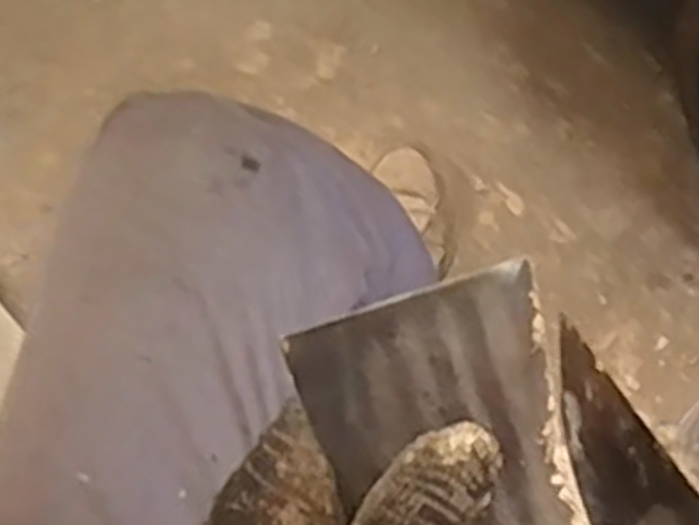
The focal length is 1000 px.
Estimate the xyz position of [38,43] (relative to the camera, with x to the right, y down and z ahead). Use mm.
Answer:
(-300, -214, 1026)

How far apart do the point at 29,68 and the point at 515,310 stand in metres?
0.851

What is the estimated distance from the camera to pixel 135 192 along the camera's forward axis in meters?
0.428

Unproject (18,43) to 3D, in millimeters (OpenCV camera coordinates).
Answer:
(-317, -213, 1021)

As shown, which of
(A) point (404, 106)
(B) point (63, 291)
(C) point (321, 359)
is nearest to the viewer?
(C) point (321, 359)

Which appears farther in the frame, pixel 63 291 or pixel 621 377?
pixel 621 377

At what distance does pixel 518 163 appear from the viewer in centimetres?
96.8

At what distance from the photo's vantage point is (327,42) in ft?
3.342

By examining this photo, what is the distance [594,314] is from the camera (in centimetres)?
91.0

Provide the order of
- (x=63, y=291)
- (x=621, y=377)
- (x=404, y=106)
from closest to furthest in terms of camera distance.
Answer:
(x=63, y=291) < (x=621, y=377) < (x=404, y=106)

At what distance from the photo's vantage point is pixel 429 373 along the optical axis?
27.6cm

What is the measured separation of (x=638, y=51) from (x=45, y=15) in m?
0.583

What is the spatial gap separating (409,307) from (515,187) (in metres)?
0.699

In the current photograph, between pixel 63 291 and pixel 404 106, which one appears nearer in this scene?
pixel 63 291

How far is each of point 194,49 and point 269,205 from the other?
2.008 feet

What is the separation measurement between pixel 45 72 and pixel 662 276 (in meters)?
0.629

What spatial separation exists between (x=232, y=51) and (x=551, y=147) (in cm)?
33.3

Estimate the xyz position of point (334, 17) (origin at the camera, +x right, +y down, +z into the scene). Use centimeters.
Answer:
(-1.3, -25.0, 102.4)

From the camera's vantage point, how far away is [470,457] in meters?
0.264

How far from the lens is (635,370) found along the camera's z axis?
0.886m

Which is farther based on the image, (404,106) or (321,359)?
(404,106)

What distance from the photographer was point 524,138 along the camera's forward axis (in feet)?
3.186

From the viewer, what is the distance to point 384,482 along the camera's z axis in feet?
0.876
